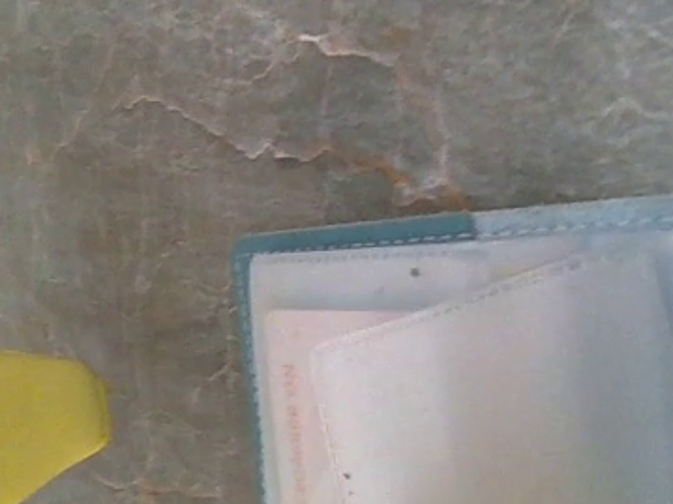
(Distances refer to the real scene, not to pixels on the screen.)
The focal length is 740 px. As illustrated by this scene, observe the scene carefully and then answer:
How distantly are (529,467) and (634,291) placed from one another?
0.094ft

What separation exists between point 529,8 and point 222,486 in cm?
11.9

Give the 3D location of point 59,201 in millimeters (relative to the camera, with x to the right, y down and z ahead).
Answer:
(-79, -14, 213)

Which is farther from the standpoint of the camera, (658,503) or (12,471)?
(12,471)

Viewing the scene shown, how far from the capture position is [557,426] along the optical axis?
96mm

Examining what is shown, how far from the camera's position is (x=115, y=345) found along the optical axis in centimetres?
19.6

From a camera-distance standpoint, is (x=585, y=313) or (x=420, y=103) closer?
(x=585, y=313)

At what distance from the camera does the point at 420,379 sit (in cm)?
11.2

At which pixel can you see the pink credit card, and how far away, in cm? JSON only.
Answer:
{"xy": [295, 424], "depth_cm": 13.5}

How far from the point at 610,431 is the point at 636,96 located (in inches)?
1.69

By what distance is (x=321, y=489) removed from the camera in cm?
13.0

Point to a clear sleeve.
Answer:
(514, 424)

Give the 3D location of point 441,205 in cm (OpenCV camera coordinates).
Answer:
(1.6, -0.7, 11.5)

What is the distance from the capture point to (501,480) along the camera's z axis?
10.2 centimetres

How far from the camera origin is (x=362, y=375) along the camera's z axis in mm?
120

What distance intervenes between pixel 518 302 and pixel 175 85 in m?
0.099

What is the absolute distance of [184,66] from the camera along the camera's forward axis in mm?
163

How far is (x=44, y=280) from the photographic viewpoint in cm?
22.5

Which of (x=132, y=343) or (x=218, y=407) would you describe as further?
(x=132, y=343)
